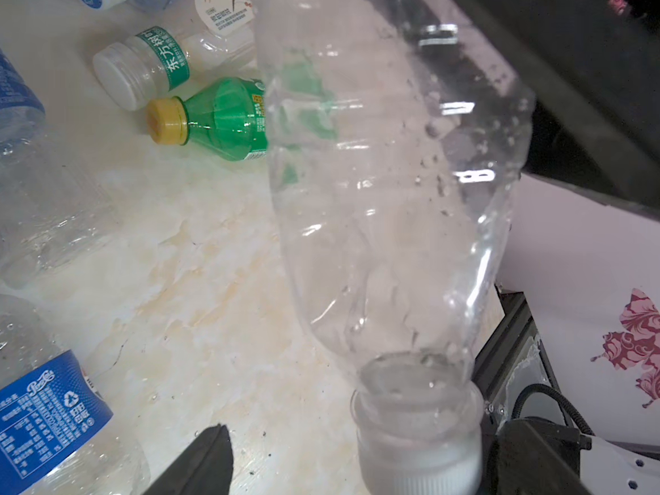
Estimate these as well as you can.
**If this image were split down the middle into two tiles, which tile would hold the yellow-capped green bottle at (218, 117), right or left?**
left

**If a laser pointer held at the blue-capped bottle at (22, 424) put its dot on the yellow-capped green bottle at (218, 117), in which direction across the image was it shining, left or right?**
right

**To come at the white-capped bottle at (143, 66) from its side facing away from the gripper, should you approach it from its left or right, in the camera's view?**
left

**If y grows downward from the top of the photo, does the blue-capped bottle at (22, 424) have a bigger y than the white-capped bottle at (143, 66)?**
yes

